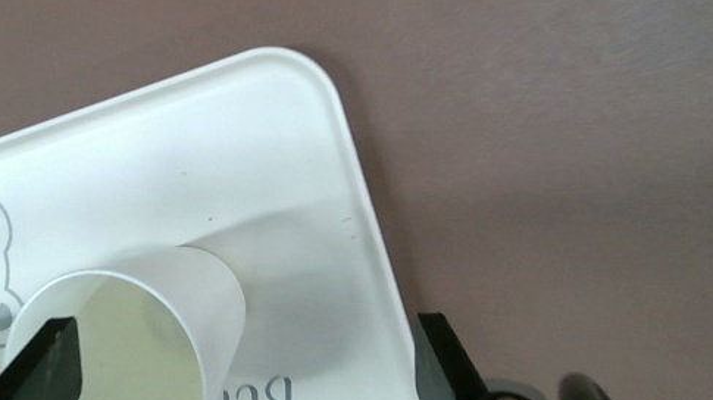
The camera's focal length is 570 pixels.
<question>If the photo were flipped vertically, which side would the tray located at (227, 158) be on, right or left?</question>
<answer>left</answer>
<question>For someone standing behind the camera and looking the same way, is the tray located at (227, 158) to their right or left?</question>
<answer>left</answer>
